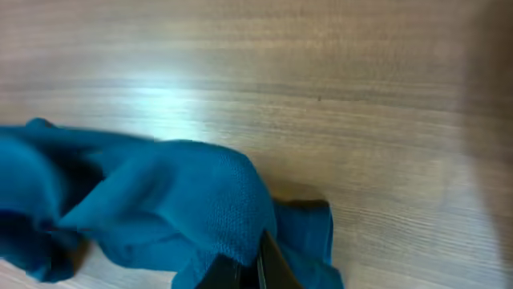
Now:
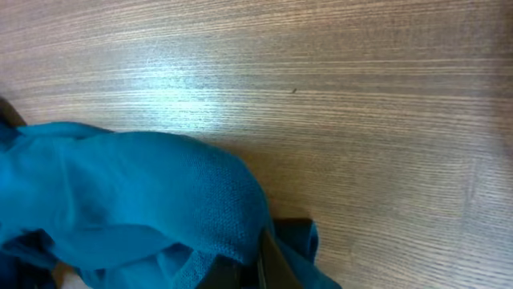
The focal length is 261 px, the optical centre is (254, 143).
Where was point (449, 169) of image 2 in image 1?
[433, 164]
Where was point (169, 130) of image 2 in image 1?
[208, 125]
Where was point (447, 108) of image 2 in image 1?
[433, 119]
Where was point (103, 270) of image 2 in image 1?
[131, 246]
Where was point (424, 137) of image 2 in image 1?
[416, 140]
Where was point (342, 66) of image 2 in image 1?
[357, 83]
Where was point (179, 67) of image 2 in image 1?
[222, 74]
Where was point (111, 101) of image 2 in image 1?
[156, 97]
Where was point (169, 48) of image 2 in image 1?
[215, 58]
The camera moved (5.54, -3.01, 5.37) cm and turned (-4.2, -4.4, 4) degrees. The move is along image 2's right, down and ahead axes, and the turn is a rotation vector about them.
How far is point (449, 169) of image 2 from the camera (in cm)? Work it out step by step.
Same point in image 1: (433, 164)
Lens distortion: small
Without the rotation = (433, 164) rotated by (4.2, 4.4, -4) degrees = (464, 132)
Parallax in y = 132 - 169 = -37 px
Pixels from centre = 132 - 143 = -11 px
Depth = (focal length · move down - pixels from centre · move ahead) / parallax = (261 · (-3.01) - (-11) · 5.37) / (-37) = (-785.61 - (-59.07)) / (-37) = -726.54 / (-37) = 19.6 cm
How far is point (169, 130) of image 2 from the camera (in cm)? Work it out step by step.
Same point in image 1: (208, 125)
Lens distortion: small
Without the rotation = (208, 125) rotated by (4.2, 4.4, -4) degrees = (226, 109)
Parallax in x = 226 - 169 = 57 px
Pixels from centre = 226 - 254 = -28 px
Depth = (focal length · move right - pixels from centre · move ahead) / parallax = (261 · 5.54 - (-28) · 5.37) / 57 = (1445.94 - (-150.36)) / 57 = 1596.3 / 57 = 28.0 cm
